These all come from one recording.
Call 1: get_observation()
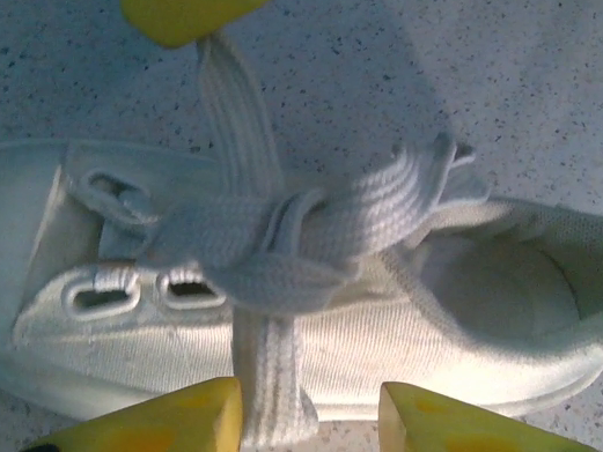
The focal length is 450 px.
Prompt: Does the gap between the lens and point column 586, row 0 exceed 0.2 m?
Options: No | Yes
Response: Yes

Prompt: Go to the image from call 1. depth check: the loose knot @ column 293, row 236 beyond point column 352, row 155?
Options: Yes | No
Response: No

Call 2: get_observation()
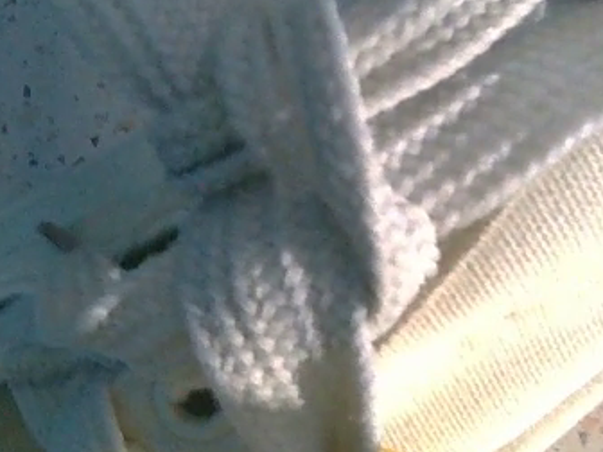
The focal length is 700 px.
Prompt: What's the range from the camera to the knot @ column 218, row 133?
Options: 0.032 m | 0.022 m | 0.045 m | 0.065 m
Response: 0.065 m

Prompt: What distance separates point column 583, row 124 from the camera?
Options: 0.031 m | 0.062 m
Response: 0.062 m

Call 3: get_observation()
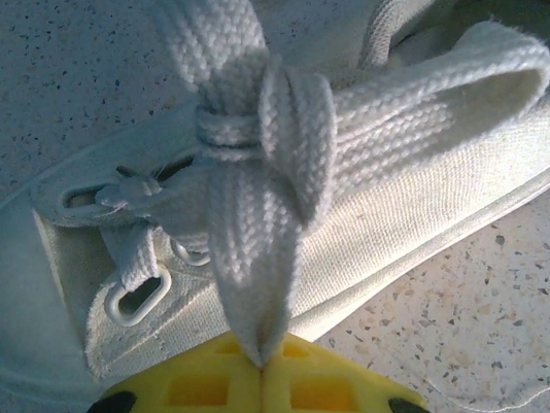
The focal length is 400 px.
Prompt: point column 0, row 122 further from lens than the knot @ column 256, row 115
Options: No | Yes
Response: Yes

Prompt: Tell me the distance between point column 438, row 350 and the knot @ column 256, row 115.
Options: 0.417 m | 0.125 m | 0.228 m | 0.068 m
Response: 0.125 m

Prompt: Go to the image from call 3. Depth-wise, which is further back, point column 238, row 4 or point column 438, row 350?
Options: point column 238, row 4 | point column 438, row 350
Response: point column 438, row 350

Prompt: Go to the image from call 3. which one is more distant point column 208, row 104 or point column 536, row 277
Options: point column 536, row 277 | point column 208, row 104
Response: point column 536, row 277

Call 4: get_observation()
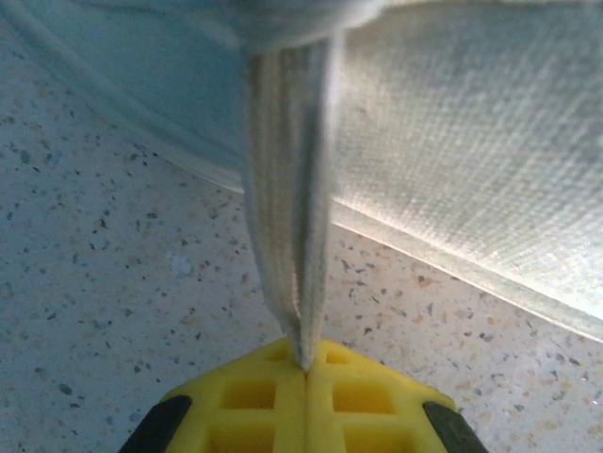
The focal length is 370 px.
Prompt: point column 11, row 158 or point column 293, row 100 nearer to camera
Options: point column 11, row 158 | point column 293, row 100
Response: point column 293, row 100

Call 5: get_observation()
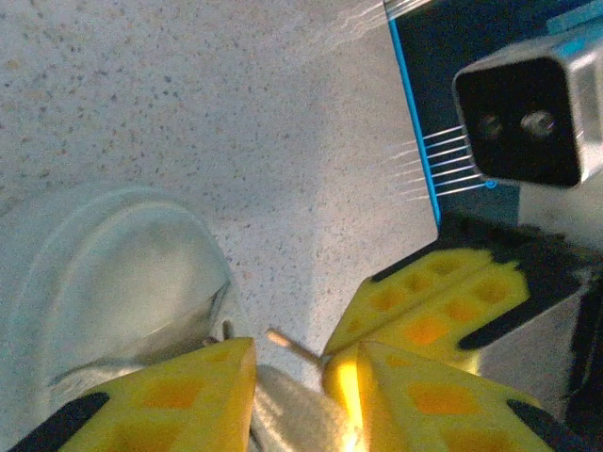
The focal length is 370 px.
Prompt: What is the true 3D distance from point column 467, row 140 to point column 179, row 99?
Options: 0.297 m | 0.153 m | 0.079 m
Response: 0.153 m

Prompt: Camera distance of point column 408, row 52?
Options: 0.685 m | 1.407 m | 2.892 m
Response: 0.685 m

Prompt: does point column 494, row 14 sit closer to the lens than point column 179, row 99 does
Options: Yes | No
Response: No

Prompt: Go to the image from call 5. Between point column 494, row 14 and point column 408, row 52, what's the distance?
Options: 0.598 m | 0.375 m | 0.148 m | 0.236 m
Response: 0.148 m

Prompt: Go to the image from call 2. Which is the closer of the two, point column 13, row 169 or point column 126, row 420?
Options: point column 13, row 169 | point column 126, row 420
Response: point column 126, row 420

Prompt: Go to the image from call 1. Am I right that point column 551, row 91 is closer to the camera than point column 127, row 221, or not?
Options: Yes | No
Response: No

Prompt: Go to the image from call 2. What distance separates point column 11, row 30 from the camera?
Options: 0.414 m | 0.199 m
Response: 0.199 m

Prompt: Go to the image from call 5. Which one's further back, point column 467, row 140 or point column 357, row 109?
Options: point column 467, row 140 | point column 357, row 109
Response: point column 357, row 109

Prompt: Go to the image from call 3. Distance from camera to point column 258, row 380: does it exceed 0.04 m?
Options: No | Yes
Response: Yes

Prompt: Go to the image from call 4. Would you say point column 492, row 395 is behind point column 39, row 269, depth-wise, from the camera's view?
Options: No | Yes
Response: No

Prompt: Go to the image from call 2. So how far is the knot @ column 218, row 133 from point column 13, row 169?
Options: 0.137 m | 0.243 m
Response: 0.137 m

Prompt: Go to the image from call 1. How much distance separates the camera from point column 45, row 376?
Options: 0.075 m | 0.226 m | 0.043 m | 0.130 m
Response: 0.130 m

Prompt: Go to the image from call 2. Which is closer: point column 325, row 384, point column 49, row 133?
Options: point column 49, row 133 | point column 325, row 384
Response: point column 325, row 384

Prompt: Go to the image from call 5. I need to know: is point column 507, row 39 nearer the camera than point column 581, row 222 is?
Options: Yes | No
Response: No

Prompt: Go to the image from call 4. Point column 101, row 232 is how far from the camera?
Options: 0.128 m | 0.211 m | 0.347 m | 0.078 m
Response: 0.128 m

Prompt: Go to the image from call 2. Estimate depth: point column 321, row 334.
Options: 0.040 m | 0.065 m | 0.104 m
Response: 0.065 m

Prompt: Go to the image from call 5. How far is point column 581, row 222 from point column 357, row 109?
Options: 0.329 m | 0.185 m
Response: 0.329 m

